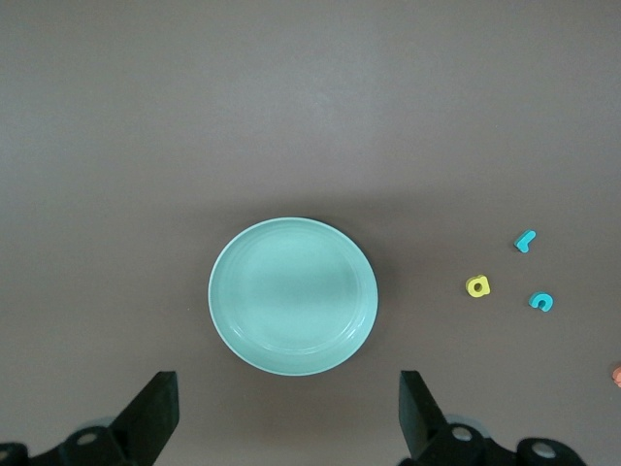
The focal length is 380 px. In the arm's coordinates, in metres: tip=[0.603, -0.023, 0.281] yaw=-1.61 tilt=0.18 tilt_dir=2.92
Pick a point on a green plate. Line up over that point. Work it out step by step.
Green plate: at (294, 285)
Spot straight below the gripper: (311, 229)
Gap right in the image ≈ -0.023 m
Gap up in the image ≈ -0.072 m
Image right, in the arm's axes = (cos(yaw), sin(yaw)) = (cos(-1.61), sin(-1.61)) = (-0.039, -0.999)
Image up, in the arm's axes = (-sin(yaw), cos(yaw)) = (0.999, -0.039)
Move = gap right * image right + gap up * image up = -0.023 * (-0.039, -0.999) + (-0.072) * (0.999, -0.039) = (-0.071, 0.026) m
Goal = tip + move = (0.603, -0.023) + (-0.071, 0.026) = (0.532, 0.003) m
Length of the move = sqrt((-0.071)^2 + 0.026^2) = 0.076 m
Already lined up (within 0.02 m)? 0.076 >= 0.02, so no
